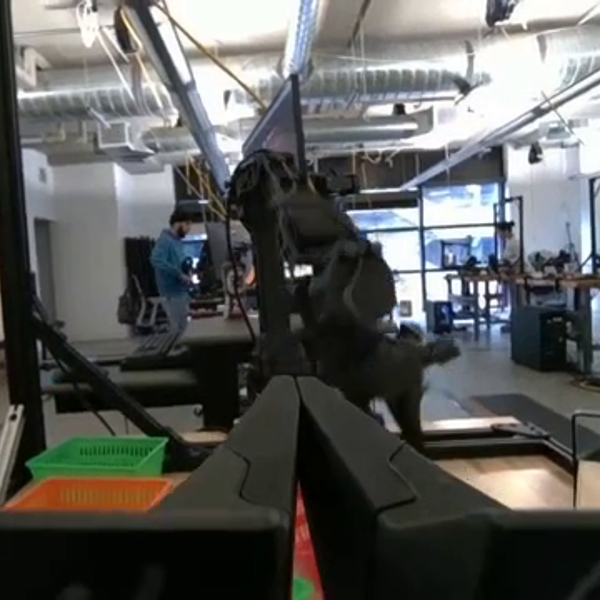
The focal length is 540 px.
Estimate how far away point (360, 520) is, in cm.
6.3
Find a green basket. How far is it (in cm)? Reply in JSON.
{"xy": [110, 449], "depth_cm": 73.3}
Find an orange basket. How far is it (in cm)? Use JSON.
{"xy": [132, 494], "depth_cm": 60.1}
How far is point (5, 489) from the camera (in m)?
0.703
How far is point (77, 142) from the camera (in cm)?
504.7
